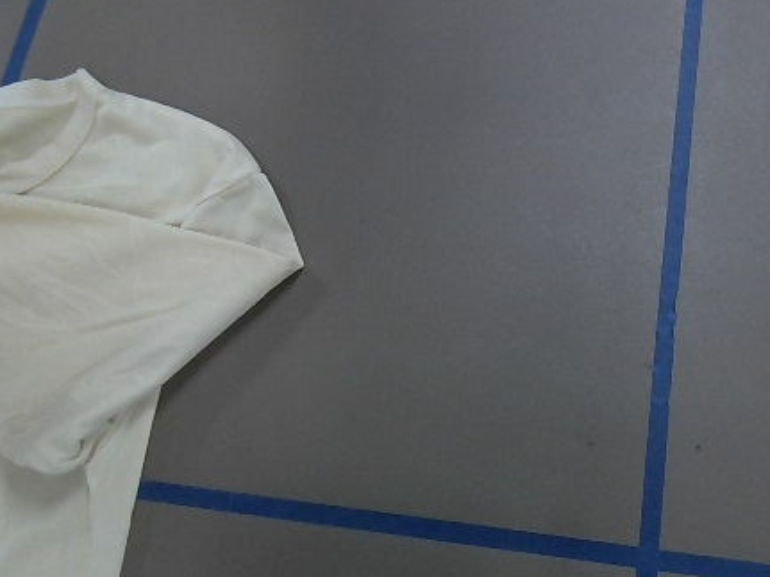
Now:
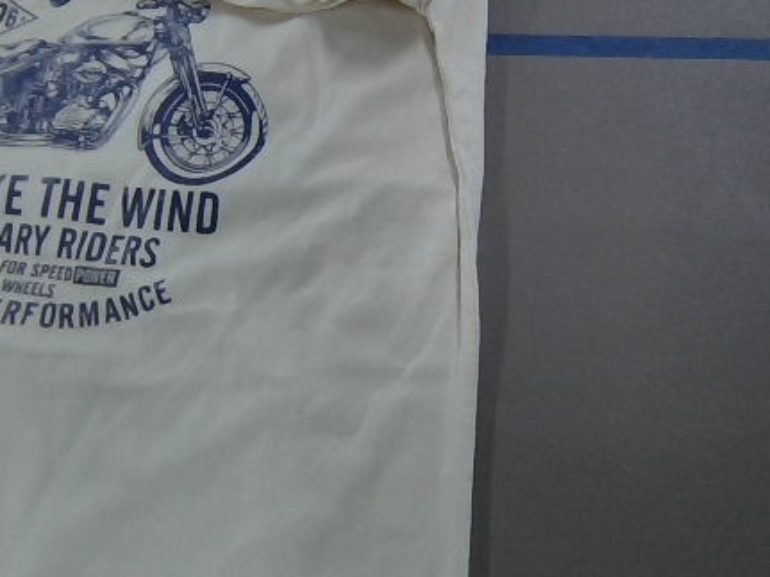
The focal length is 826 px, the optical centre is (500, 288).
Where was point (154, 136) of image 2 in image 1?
out of view
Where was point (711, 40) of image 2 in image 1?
[322, 508]
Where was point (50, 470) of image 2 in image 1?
out of view
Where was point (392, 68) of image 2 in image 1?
[56, 510]
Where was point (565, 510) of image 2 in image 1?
out of view
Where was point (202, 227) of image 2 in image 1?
out of view
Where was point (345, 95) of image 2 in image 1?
[13, 532]
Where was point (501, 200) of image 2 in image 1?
out of view
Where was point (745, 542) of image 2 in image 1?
out of view
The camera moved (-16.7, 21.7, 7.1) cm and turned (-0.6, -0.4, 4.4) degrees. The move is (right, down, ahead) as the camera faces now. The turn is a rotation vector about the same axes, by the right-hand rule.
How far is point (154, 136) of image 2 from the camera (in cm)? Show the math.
Match in image 1: out of view, so can't triangulate
Depth by eye ≈ 34.2 cm
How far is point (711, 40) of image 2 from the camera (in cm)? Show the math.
Match in image 1: (322, 508)
Lens distortion: small
With the camera's turn undone = (322, 508) rotated by (0.6, 0.4, -4.4) degrees = (345, 511)
Shift in y = 511 - 40 = 471 px
Pixels from centre = 511 - 288 = 223 px
Depth = (focal length * move down - pixels from centre * move ahead) / shift = (826 * 21.7 - 223 * 7.1) / 471 = (17924.2 - 1583.3) / 471 = 16340.9 / 471 = 34.7 cm
